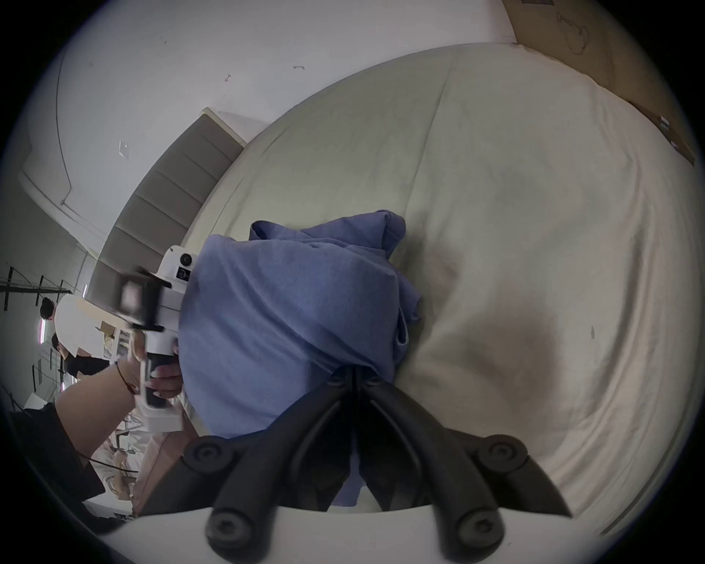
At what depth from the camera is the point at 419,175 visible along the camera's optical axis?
0.493 feet

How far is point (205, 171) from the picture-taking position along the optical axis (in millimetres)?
806

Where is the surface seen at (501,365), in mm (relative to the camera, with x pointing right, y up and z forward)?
(73, -41, 80)

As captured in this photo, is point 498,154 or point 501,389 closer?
point 501,389

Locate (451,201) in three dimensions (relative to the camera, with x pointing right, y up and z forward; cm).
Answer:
(6.8, 5.6, 12.6)

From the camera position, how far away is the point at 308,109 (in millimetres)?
520

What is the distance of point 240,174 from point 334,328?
2.114 feet

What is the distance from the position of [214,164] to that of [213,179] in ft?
0.302

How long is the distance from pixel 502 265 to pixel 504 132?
14.1 centimetres

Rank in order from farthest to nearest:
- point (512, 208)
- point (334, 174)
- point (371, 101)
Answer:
point (371, 101)
point (334, 174)
point (512, 208)

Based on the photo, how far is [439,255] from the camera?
0.118 m

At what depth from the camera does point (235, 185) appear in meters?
0.492

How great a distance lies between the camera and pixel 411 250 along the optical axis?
130 millimetres

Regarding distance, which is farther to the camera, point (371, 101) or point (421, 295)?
point (371, 101)

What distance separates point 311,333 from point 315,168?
0.232m

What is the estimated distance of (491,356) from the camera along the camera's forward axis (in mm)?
85

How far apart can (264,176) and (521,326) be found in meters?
0.447

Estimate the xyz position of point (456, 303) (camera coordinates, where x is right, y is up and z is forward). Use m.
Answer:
(0.056, -0.011, 0.103)

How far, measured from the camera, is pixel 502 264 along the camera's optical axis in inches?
3.77

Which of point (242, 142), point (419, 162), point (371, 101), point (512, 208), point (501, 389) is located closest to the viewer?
point (501, 389)

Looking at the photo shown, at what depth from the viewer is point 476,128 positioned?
140 millimetres

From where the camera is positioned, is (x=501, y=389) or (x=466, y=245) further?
(x=466, y=245)

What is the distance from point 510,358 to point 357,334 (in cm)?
7.8
